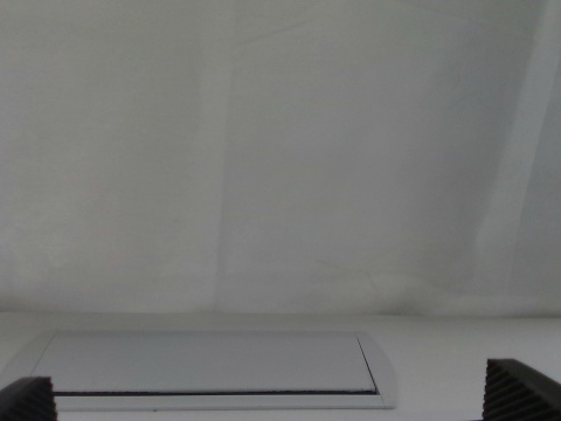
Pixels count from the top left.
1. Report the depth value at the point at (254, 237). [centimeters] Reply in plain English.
The range from the camera to the point at (254, 237) is 55.4 centimeters.
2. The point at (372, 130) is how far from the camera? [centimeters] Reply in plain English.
The depth of the point at (372, 130) is 51.6 centimeters.
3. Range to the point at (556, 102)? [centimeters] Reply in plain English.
Measured from the camera, the point at (556, 102) is 51.9 centimeters away.
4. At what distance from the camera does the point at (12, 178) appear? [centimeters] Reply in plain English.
The picture puts the point at (12, 178) at a depth of 52.1 centimeters.
